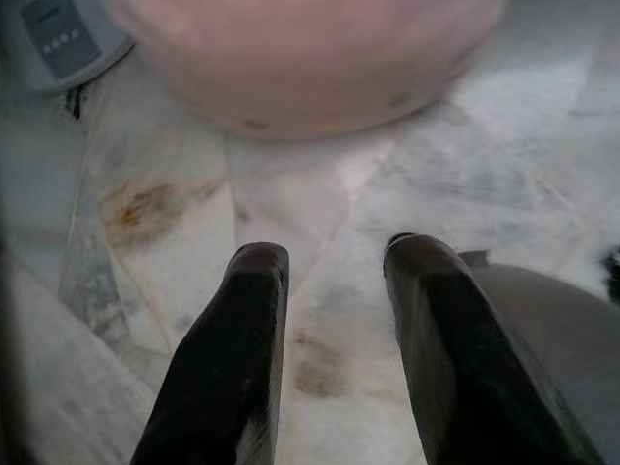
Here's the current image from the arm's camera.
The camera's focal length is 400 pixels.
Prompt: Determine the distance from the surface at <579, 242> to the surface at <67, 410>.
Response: approx 951 millimetres

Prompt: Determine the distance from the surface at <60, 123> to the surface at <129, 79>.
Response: approx 175 millimetres

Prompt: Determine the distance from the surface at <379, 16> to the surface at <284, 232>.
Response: approx 367 millimetres

